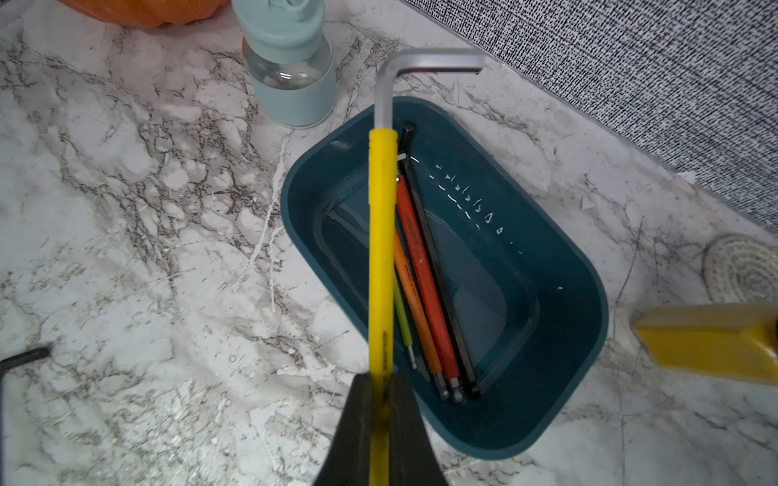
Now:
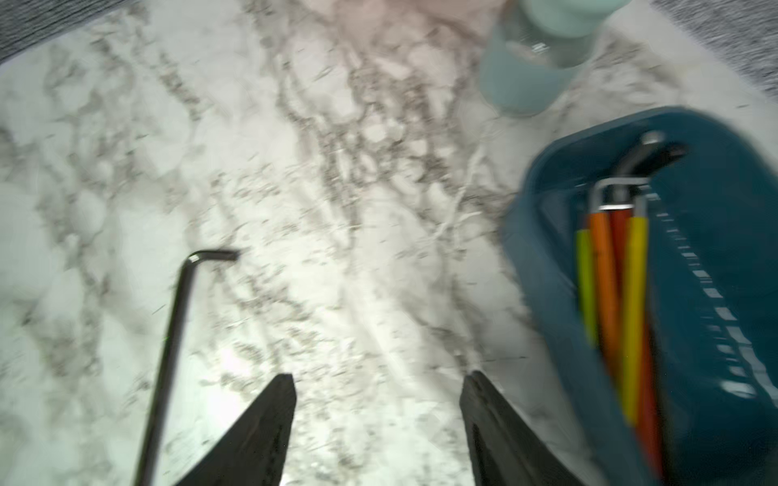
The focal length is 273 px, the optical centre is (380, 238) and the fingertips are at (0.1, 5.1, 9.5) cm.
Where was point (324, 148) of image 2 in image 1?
[125, 210]
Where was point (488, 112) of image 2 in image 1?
[281, 131]
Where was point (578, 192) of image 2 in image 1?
[363, 179]
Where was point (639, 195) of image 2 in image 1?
[406, 166]
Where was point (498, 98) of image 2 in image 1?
[279, 119]
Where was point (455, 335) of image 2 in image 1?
[286, 337]
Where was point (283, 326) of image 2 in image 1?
[117, 398]
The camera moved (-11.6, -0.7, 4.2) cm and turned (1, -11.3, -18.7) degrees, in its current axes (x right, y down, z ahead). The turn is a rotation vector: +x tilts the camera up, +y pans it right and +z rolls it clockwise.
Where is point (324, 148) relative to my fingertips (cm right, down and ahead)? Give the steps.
Same point in image 1: (125, 210)
Lens distortion: small
Without the rotation = (125, 210) rotated by (-1, 11.3, 18.7) degrees = (229, 157)
Parallax in x = 229 - 324 = -95 px
Pixels from centre = 229 - 380 = -151 px
Depth = (focal length × move right - pixels from centre × move ahead) / parallax = (273 × (-11.6) - (-151) × 4.2) / (-95) = (-3166.8 - (-634.2)) / (-95) = -2532.6 / (-95) = 26.7 cm
Right of the camera ≈ -5.5 cm
Down from the camera ≈ -8.2 cm
From the fingertips = (right, down, depth) - fingertips = (-5.5, -8.2, 26.7) - (0.1, 5.1, 9.5) = (-5.6, -13.3, 17.2) cm
Is that point where the fingertips would close? no
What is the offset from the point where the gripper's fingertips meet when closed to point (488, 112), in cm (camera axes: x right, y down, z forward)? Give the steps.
Same point in image 1: (281, 131)
Lens distortion: small
Without the rotation = (281, 131) rotated by (-1, 11.3, 18.7) degrees = (374, 124)
Parallax in x = 374 - 488 = -114 px
Pixels from centre = 374 - 380 = -6 px
Depth = (focal length × move right - pixels from centre × move ahead) / parallax = (273 × (-11.6) - (-6) × 4.2) / (-114) = (-3166.8 - (-25.2)) / (-114) = -3141.6 / (-114) = 27.6 cm
Right of the camera ≈ 10.8 cm
Down from the camera ≈ -11.8 cm
From the fingertips = (right, down, depth) - fingertips = (10.8, -11.8, 27.6) - (0.1, 5.1, 9.5) = (10.7, -16.9, 18.1) cm
Is that point where the fingertips would close? no
